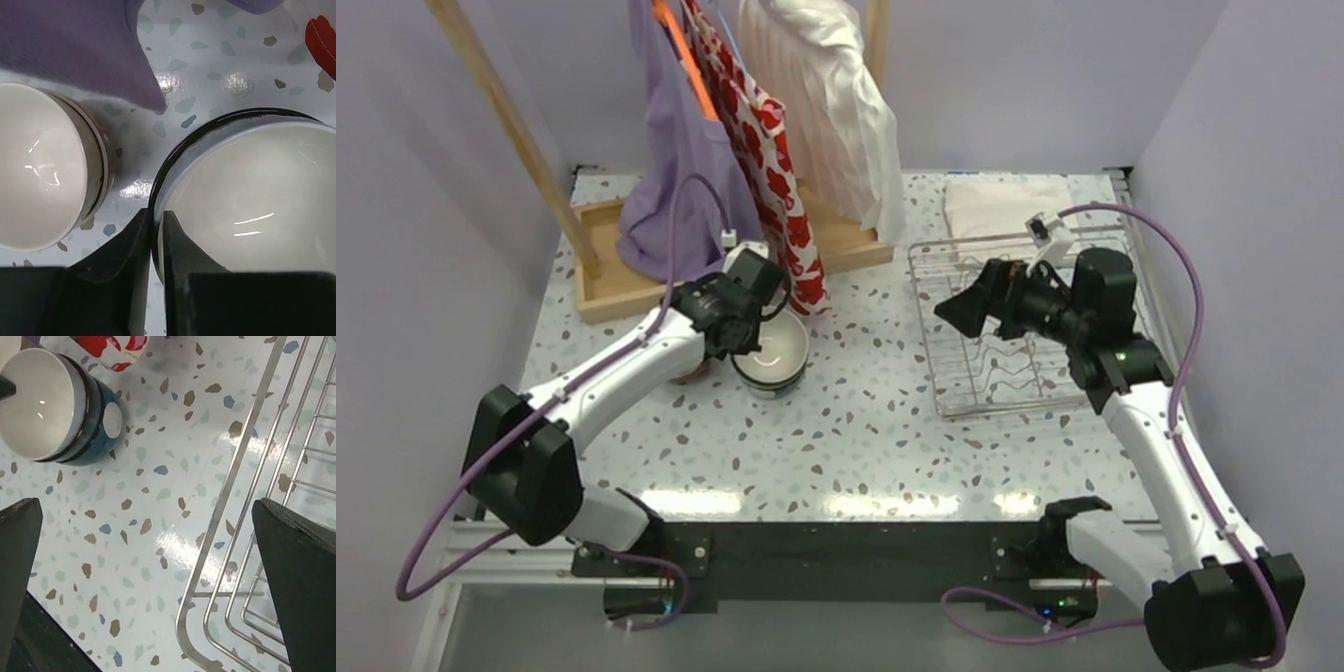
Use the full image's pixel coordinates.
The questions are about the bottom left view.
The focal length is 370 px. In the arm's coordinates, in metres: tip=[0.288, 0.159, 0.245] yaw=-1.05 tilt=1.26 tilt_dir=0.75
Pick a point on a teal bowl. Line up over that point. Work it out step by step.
Teal bowl: pixel (96, 428)
Where the gripper would land: (291, 547)
Offset right in the picture ≈ -0.174 m
Offset up in the picture ≈ 0.130 m
Picture right, in the arm's axes = (cos(yaw), sin(yaw)) = (cos(-1.05), sin(-1.05)) = (0.498, -0.867)
Picture up, in the arm's axes = (-sin(yaw), cos(yaw)) = (0.867, 0.498)
Move = offset right × picture right + offset up × picture up = -0.174 × (0.498, -0.867) + 0.130 × (0.867, 0.498) = (0.026, 0.216) m
New position = tip + move = (0.288, 0.159) + (0.026, 0.216) = (0.314, 0.375) m
Length of the move = √(0.026² + 0.216²) = 0.218 m
Lined up to begin with (within 0.02 m)? 0.218 ≥ 0.02, so no
